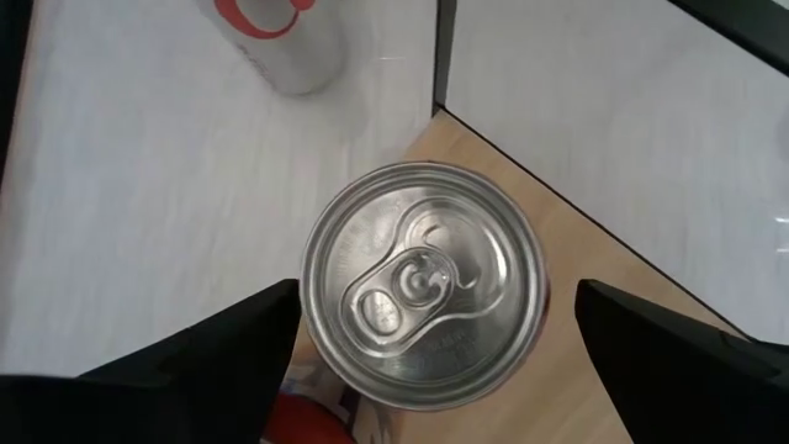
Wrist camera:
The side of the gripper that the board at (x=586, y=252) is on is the right.
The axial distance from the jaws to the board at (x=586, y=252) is 8 centimeters.
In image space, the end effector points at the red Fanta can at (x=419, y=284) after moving up.
